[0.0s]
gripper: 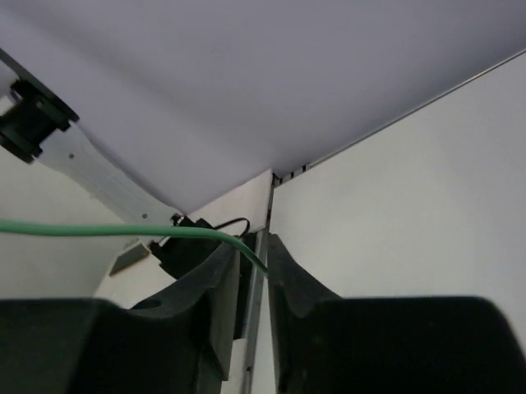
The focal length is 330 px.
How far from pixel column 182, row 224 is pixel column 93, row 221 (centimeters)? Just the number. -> 54.8
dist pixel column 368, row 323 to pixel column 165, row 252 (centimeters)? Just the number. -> 42.8
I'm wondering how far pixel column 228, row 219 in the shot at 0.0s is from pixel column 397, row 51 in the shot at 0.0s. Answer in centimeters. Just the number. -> 44.2
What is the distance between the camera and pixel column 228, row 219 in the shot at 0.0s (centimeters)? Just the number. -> 68.7
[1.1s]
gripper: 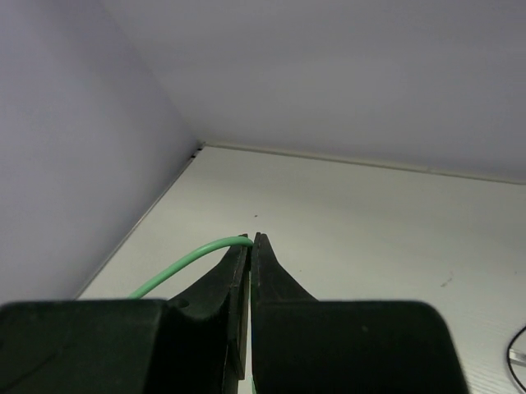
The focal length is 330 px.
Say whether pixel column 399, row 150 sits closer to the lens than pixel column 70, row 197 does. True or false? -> true
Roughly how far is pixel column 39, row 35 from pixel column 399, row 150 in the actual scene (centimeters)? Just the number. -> 71.8
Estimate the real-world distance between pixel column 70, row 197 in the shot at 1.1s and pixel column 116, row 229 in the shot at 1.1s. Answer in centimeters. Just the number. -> 13.6
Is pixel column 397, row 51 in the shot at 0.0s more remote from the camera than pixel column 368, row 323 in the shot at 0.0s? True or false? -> true
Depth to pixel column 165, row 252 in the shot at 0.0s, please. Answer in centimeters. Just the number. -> 43.2
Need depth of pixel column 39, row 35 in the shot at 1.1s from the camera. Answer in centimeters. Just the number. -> 62.5
